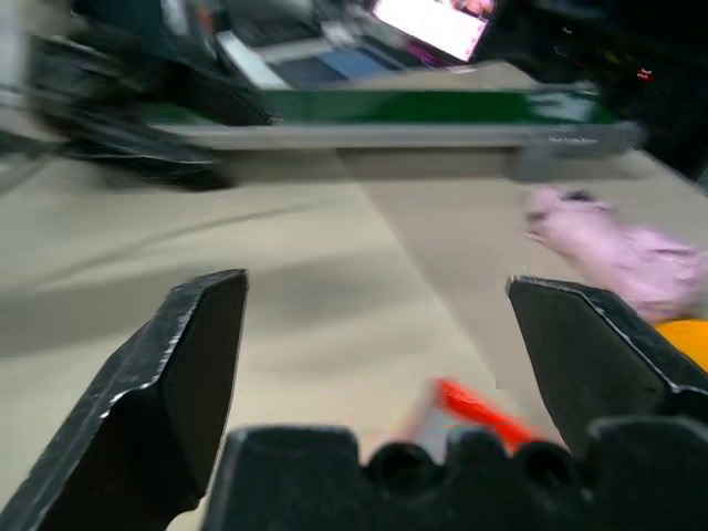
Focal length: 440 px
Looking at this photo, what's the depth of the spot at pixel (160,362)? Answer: It's about 6.1 cm away.
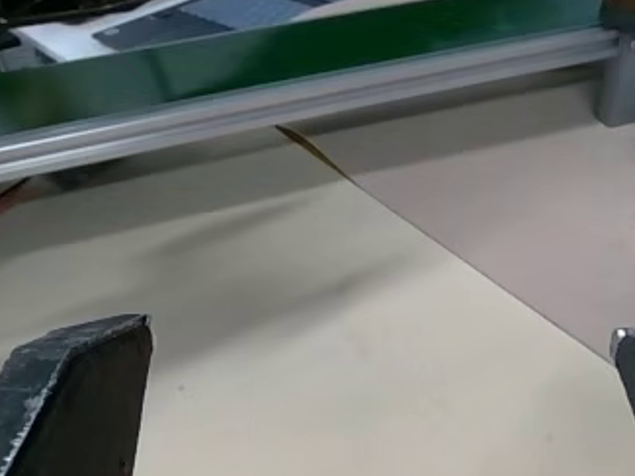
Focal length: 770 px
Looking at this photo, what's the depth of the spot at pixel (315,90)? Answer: It's about 40.6 cm away.
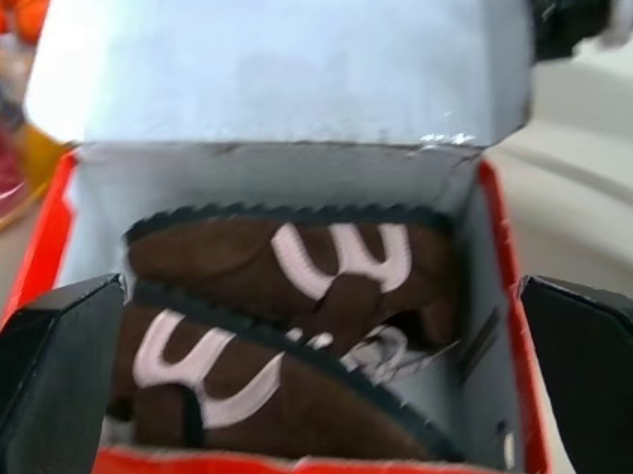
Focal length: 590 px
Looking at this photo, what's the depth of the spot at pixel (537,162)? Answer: It's about 36.6 cm away.
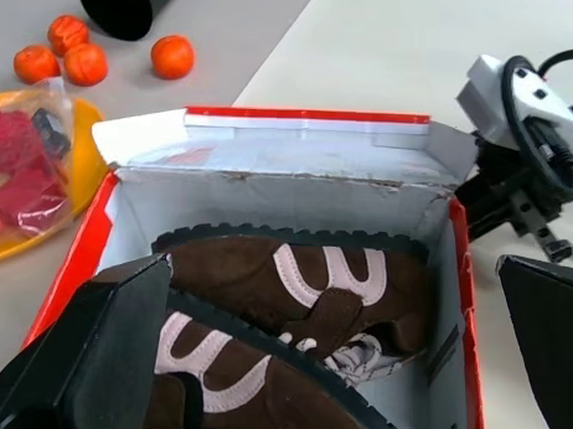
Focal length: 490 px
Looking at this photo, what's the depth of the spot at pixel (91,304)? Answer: It's about 7.4 cm away.
